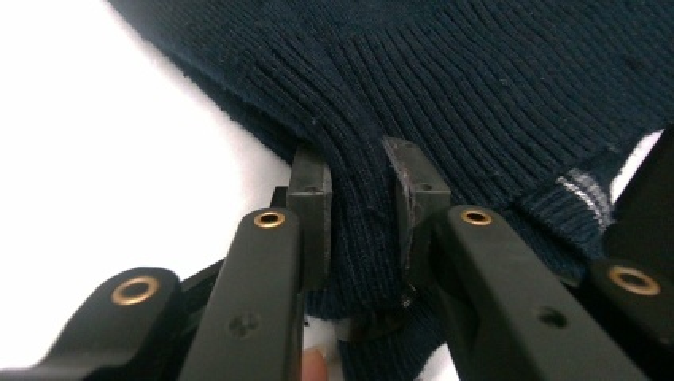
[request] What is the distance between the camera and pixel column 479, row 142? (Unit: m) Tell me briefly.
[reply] The estimated depth of pixel column 479, row 142 from the camera is 0.103 m.
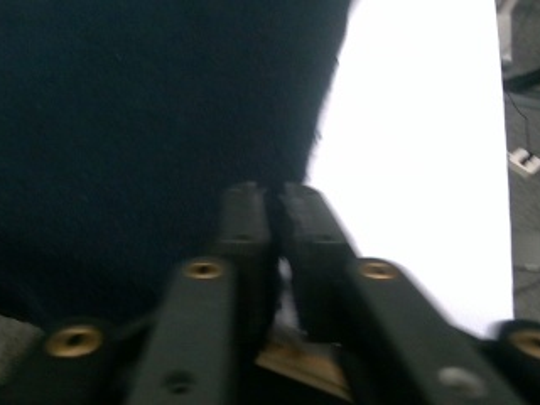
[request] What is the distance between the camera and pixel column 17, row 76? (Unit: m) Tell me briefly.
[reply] The estimated depth of pixel column 17, row 76 from the camera is 0.170 m.
